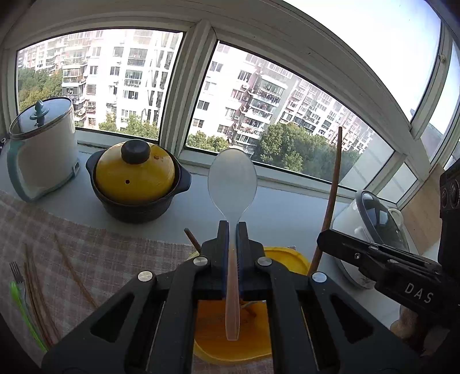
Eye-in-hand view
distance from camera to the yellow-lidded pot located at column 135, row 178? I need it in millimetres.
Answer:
237 millimetres or so.
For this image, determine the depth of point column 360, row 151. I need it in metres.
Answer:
Estimated at 0.539 metres.
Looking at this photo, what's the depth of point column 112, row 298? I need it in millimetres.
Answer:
That's 47 millimetres.
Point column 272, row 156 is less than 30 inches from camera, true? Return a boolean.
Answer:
True
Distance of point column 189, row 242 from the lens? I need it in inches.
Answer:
I'd estimate 11.7 inches.
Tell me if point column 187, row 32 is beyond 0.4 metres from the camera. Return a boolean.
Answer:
False
